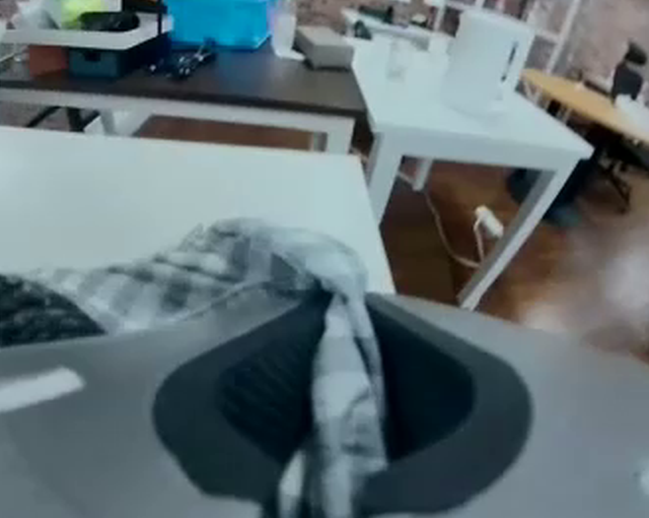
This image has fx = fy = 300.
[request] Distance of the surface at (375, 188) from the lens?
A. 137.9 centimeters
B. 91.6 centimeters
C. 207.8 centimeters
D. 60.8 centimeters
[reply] D
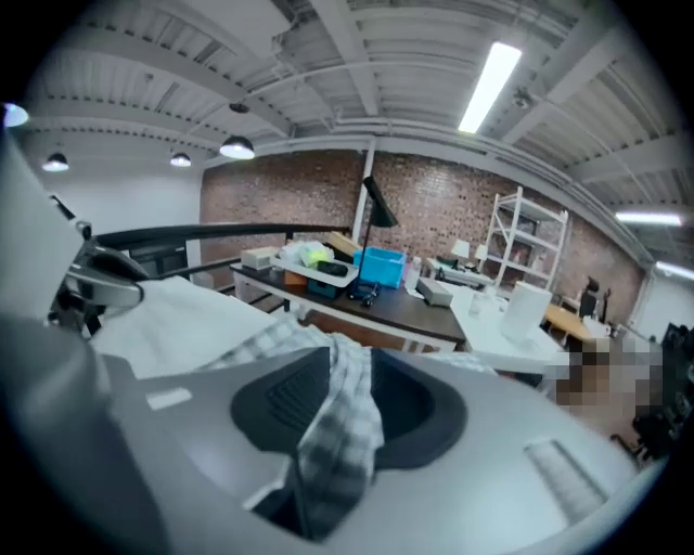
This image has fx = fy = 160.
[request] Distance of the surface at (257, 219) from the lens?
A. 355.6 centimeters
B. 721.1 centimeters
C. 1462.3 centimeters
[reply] A
